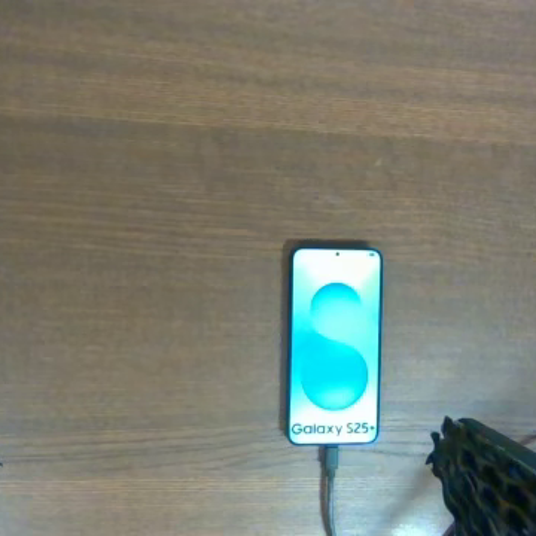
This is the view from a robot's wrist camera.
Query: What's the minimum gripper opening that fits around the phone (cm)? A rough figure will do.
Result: about 7 cm
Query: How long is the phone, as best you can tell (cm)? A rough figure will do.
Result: about 16 cm
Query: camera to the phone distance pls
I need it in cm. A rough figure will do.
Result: about 39 cm
